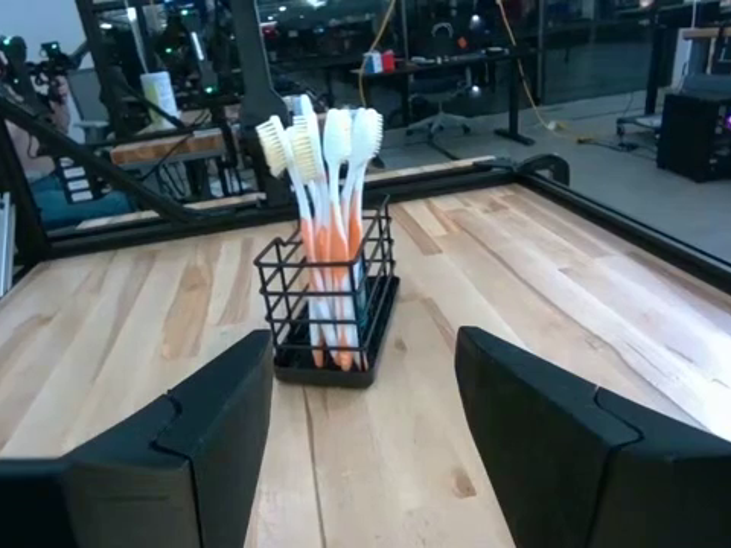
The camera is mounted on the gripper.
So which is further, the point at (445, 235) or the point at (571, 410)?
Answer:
The point at (445, 235), it's more distant.
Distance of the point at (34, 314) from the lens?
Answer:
53.0 cm, roughly.
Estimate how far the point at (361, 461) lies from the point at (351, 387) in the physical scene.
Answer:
roughly 7.2 cm
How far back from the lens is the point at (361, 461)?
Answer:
Close to 30.2 cm.
